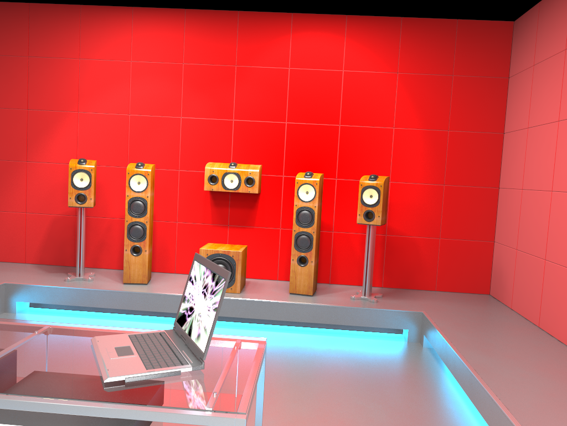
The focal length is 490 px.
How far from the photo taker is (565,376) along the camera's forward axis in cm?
269

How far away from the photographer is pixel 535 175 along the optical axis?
12.5 feet

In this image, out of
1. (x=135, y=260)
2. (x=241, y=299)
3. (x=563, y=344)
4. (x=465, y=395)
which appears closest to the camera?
(x=465, y=395)

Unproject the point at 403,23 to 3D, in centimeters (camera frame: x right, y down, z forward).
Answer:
(109, -173, 447)

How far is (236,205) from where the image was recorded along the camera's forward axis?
15.4ft

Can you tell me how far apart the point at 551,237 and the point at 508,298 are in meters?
0.86

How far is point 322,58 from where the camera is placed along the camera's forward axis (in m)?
4.54

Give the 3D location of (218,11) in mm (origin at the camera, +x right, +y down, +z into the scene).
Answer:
(-599, -1863, 4559)

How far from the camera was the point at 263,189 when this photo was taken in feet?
15.3

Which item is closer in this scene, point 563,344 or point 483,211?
point 563,344

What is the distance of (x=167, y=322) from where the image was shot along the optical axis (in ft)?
13.3

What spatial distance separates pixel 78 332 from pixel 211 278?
0.54 m

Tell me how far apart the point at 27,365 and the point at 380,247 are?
12.0 feet

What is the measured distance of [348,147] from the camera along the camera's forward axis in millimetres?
4585

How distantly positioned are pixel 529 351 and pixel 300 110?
2741 millimetres

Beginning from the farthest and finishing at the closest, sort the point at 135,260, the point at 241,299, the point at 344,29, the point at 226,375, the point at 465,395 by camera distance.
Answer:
the point at 344,29
the point at 135,260
the point at 241,299
the point at 465,395
the point at 226,375

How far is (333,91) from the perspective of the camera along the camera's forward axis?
4.55m

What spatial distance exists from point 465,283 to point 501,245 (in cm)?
49

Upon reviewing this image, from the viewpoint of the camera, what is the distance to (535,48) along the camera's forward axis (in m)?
3.95

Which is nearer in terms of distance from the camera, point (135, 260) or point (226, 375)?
point (226, 375)

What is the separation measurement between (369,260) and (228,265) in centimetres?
119

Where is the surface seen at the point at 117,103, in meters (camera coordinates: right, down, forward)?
(-1.58, -1.04, 4.68)
